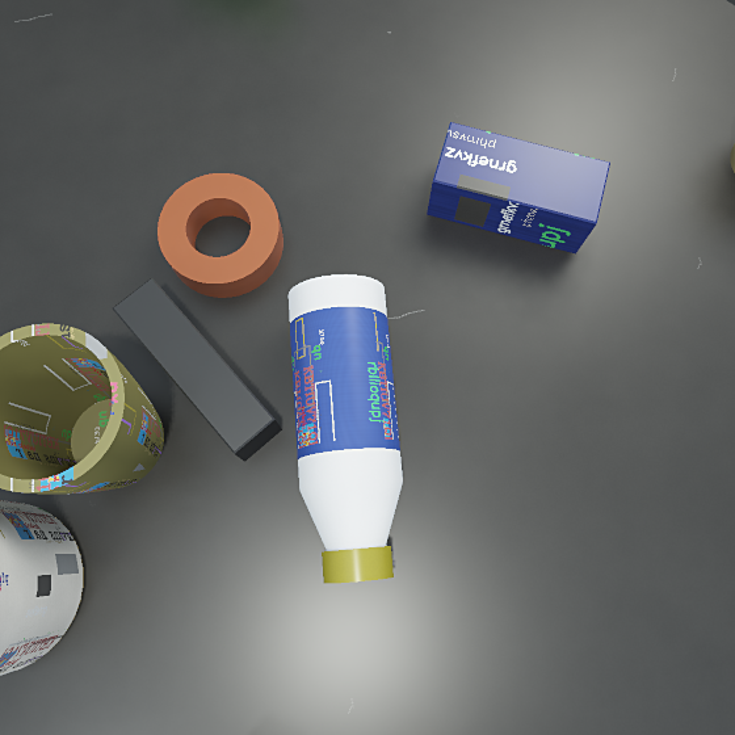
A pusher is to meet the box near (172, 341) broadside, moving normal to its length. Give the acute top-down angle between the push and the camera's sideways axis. 42 degrees
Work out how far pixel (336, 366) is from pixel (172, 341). 3.1 inches
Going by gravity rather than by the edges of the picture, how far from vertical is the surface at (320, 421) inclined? 62 degrees
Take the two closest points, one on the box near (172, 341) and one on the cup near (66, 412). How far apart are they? 0.5 inches
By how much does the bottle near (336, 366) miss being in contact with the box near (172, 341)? 0.3 inches
